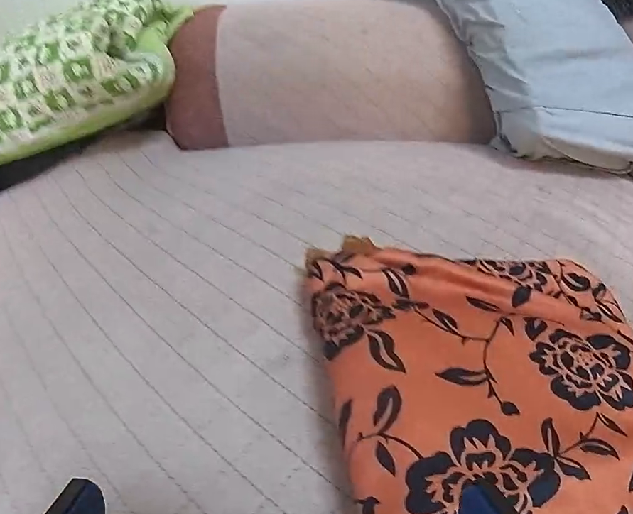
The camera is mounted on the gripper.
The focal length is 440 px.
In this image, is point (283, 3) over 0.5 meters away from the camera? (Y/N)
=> Y
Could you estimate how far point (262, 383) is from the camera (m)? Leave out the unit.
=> 0.299
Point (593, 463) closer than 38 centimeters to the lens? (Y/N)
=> Y
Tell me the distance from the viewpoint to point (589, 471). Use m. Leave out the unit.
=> 0.178
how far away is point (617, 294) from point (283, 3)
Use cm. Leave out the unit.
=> 68.6
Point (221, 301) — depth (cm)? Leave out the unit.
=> 36.9
